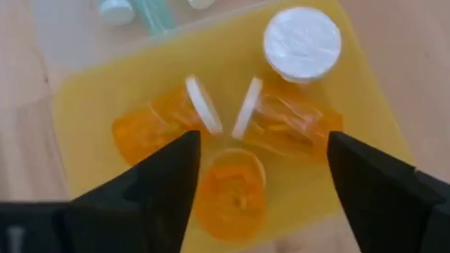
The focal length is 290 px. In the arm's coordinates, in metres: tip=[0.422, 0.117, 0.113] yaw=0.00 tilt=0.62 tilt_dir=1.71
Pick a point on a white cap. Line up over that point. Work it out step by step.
White cap: pixel (303, 43)
Where the gripper would land: (267, 161)
Offset right in the picture ≈ 0.024 m
Offset up in the picture ≈ 0.066 m
Picture right, in the arm's axes = (cos(yaw), sin(yaw)) = (cos(0.00), sin(0.00)) = (1.000, 0.000)
Picture up, in the arm's axes = (-sin(yaw), cos(yaw)) = (0.000, 1.000)
Move = offset right × picture right + offset up × picture up = 0.024 × (1.000, 0.000) + 0.066 × (0.000, 1.000) = (0.024, 0.066) m
New position = tip + move = (0.422, 0.117) + (0.024, 0.066) = (0.446, 0.183) m
Distance to move = √(0.024² + 0.066²) = 0.070 m
Already lined up (within 0.02 m)? 0.070 ≥ 0.02, so no
